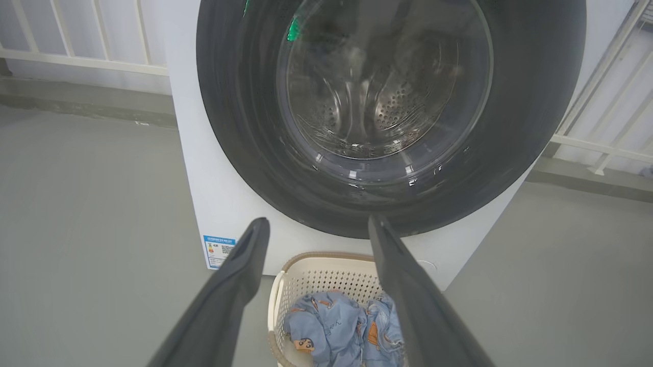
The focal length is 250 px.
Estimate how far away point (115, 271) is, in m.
0.544
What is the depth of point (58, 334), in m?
0.425
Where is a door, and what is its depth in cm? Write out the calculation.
Pixel: (240, 102)
Opposite edges: (209, 119), (560, 119)
Apparent span = 560 - 209 = 351 px
Real span ≈ 45.8 cm
Distance = focal length * real span / apparent span = 250 * 45.8 / 351 = 32.6 cm
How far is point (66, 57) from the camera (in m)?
1.031
